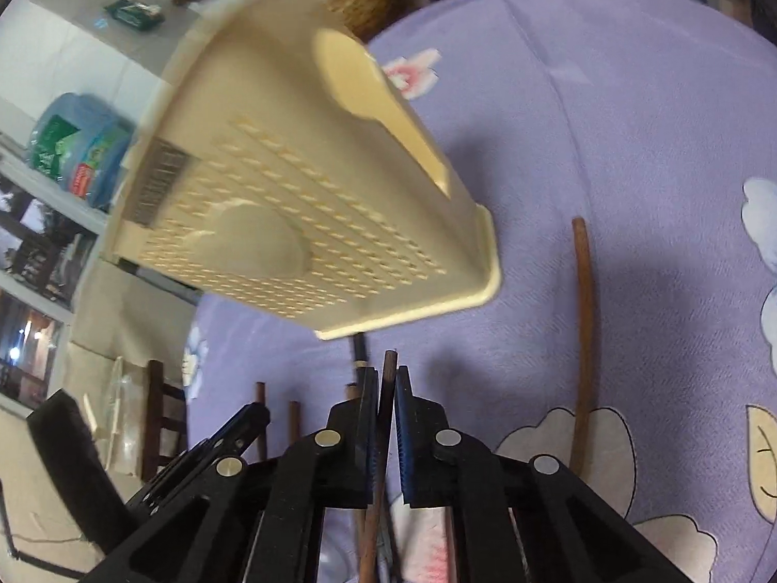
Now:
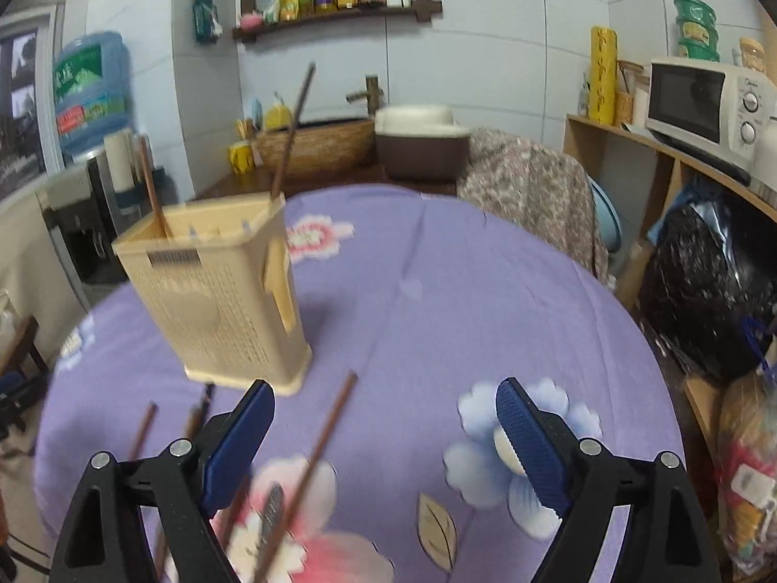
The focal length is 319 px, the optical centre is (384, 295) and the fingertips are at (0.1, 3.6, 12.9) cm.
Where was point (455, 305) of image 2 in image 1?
[640, 76]
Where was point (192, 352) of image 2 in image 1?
[310, 309]
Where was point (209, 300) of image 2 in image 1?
[266, 216]
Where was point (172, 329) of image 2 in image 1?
[257, 294]
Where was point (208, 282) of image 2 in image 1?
[239, 184]
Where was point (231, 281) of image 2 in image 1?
[278, 149]
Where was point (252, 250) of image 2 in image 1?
[264, 32]
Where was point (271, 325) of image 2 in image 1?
[406, 183]
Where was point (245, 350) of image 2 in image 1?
[385, 266]
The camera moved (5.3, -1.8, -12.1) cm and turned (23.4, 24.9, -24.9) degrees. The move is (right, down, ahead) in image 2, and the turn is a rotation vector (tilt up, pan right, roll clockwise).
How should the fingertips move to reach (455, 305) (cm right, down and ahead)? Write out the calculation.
In image 1: (640, 76)
Lens distortion: too large to triangulate
Depth ≈ 34.8 cm
Right of the camera = (x − centre x) × depth ÷ focal length = (455 − 384) × 34.8 ÷ 319 = 7.7 cm
Down from the camera = (y − centre y) × depth ÷ focal length = (305 − 295) × 34.8 ÷ 319 = 1.1 cm
Offset = (right, down, depth) − fingertips = (7.7, 1.1, 34.8) − (0.1, 3.6, 12.9) = (7.6, -2.5, 21.9) cm
Between the fingers? no
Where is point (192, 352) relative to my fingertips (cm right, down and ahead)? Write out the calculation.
In image 1: (310, 309)
Lens distortion: too large to triangulate
Depth ≈ 25.2 cm
Right of the camera ≈ -17.7 cm
Down from the camera ≈ 5.3 cm
Offset = (right, down, depth) − fingertips = (-17.7, 5.3, 25.2) − (0.1, 3.6, 12.9) = (-17.8, 1.7, 12.3) cm
Between the fingers? no
